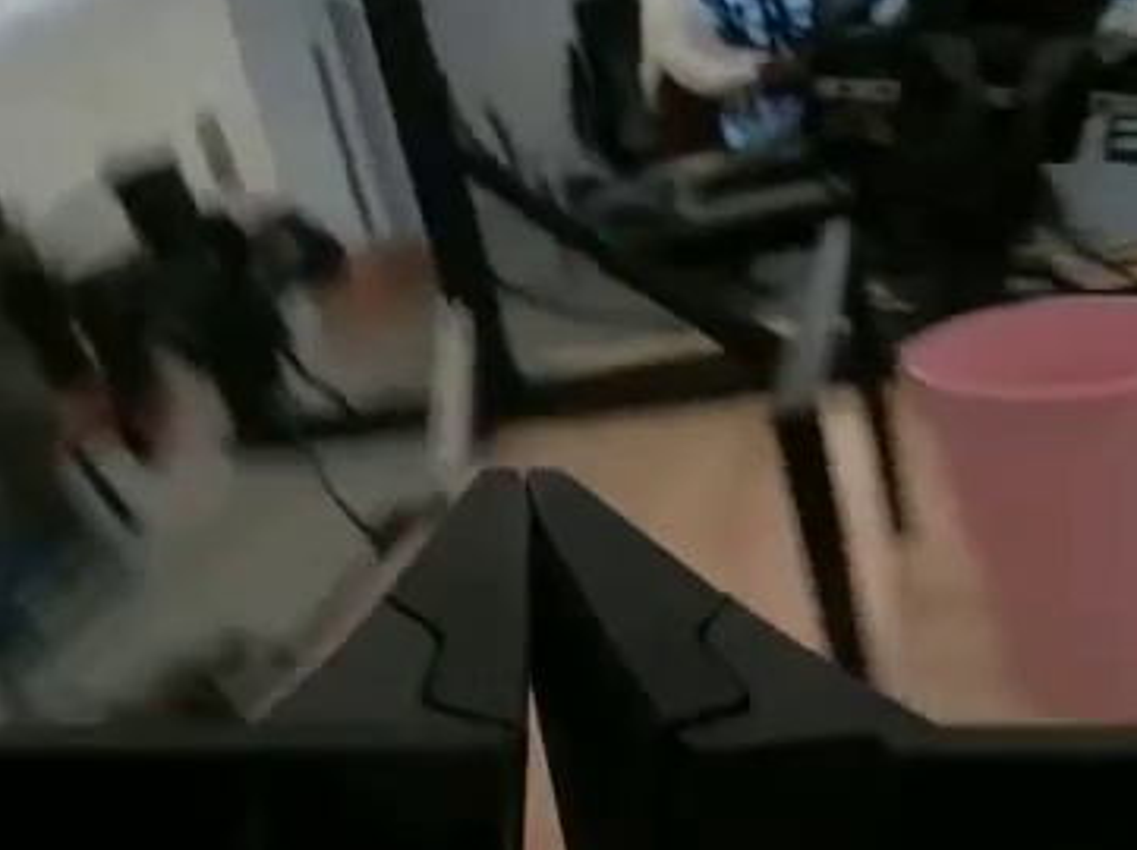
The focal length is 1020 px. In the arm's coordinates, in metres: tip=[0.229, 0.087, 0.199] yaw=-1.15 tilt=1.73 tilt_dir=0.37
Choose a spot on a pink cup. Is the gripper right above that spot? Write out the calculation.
Pink cup: at (1088, 543)
Spot straight below the gripper: below the picture
Offset right in the picture ≈ 0.139 m
Offset up in the picture ≈ 0.159 m
Picture right, in the arm's axes = (cos(yaw), sin(yaw)) = (cos(-1.15), sin(-1.15)) = (0.408, -0.913)
Picture up, in the arm's axes = (-sin(yaw), cos(yaw)) = (0.913, 0.408)
Move = offset right · picture right + offset up · picture up = 0.139 · (0.408, -0.913) + 0.159 · (0.913, 0.408) = (0.202, -0.062) m
New position = tip + move = (0.229, 0.087) + (0.202, -0.062) = (0.431, 0.025) m
Length of the move = √(0.202² + (-0.062)²) = 0.211 m
Lined up (within 0.02 m)? 0.211 ≥ 0.02, so no
